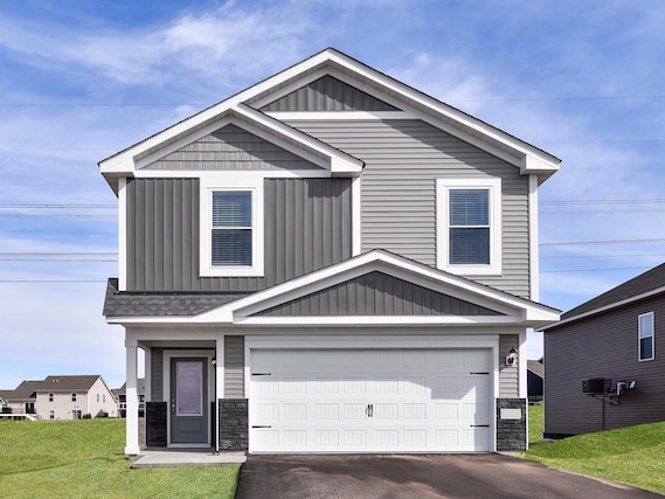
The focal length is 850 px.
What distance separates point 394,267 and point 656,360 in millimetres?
11733

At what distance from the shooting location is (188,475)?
1301cm

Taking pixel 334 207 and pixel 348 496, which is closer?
pixel 348 496

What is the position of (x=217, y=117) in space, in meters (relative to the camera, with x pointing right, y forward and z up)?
(-2.27, 16.89, 2.62)

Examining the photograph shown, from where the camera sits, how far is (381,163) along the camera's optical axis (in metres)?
17.5

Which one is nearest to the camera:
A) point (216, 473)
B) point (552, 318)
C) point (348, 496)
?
point (348, 496)

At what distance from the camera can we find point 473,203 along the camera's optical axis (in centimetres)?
1740

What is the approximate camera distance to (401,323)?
51.3ft

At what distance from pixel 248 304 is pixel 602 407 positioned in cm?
1562

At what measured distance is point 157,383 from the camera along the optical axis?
17434 mm

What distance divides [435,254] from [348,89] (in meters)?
3.91

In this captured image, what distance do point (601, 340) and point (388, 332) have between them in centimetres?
1371

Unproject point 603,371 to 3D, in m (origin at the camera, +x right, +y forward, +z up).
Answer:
(8.59, 27.13, -3.85)

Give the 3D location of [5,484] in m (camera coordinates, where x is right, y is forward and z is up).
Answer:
(-5.00, 12.95, -3.59)

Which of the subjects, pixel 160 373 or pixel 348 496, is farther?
pixel 160 373

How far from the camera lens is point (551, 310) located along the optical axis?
1554 centimetres

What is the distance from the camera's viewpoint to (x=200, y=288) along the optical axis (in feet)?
54.3

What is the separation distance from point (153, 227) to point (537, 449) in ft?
30.5

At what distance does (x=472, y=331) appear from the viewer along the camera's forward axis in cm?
1617

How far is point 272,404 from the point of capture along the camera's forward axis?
16.0 m

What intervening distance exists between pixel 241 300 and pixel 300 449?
305 cm

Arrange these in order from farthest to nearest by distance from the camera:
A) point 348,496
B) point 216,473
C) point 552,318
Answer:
1. point 552,318
2. point 216,473
3. point 348,496

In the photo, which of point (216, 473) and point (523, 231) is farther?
point (523, 231)
